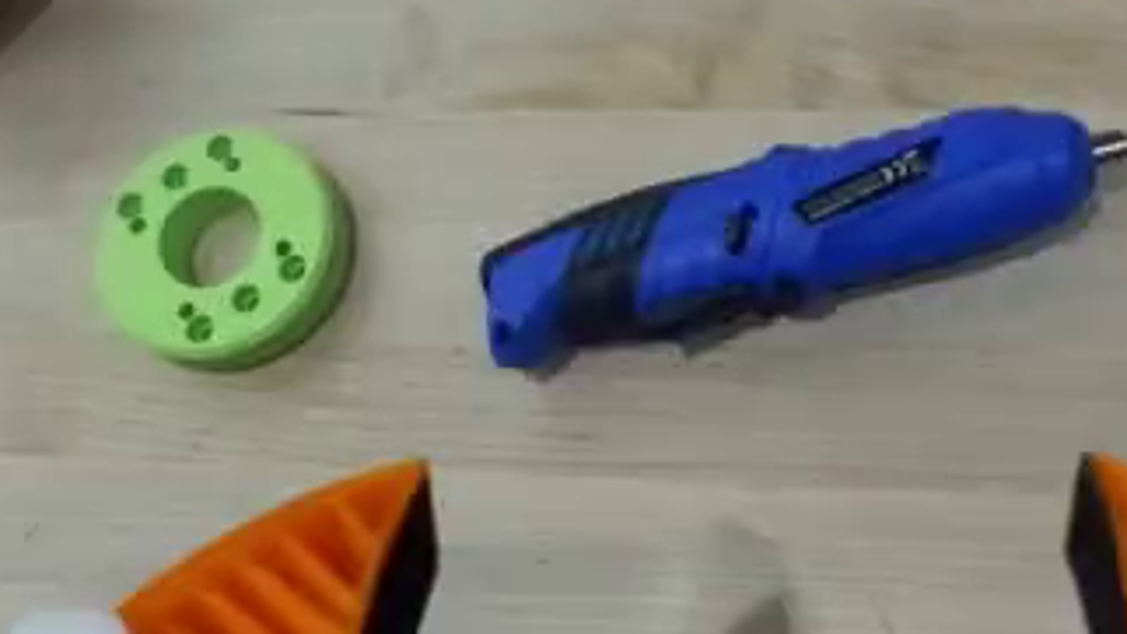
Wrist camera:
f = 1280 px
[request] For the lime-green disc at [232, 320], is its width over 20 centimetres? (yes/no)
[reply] no
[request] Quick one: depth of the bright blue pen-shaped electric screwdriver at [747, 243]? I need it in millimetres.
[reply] Its depth is about 406 millimetres.
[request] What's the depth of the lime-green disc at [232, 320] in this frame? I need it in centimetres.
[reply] Depth: 44.3 centimetres.
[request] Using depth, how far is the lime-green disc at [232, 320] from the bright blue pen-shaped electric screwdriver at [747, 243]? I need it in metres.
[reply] The distance is about 0.182 metres.
